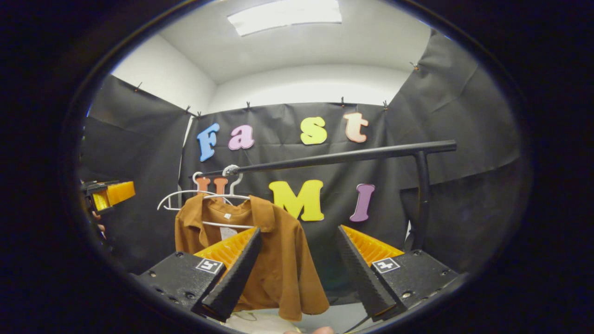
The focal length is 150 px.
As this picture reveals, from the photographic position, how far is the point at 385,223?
2.702 feet

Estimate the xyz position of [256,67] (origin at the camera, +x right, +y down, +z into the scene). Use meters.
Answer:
(-0.711, -1.984, 1.871)

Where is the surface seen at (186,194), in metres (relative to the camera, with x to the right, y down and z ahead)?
(-0.813, 0.196, 0.843)

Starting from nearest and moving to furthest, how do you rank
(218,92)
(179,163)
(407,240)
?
1. (407,240)
2. (179,163)
3. (218,92)

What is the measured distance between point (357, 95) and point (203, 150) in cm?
180.9

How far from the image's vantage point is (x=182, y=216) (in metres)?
0.314

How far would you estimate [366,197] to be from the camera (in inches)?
35.05

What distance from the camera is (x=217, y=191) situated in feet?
3.211

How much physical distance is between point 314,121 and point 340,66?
1.722 m

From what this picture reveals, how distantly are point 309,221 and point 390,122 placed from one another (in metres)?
1.069

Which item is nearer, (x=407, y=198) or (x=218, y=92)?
(x=407, y=198)

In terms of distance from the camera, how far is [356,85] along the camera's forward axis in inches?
61.96

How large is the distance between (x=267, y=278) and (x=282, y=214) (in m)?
0.235

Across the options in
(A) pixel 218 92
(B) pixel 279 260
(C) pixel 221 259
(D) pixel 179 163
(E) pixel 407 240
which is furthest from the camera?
(A) pixel 218 92

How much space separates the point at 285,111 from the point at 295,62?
5.244ft

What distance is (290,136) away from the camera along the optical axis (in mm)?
1063

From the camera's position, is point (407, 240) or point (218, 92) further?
point (218, 92)

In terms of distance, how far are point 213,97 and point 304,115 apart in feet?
6.275

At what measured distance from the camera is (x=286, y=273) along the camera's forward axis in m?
0.319

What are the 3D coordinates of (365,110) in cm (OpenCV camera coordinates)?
(58.2, -59.7, 109.6)

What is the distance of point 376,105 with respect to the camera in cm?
111.3

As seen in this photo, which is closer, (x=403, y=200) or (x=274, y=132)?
(x=403, y=200)

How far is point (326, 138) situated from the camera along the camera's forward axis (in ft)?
3.399
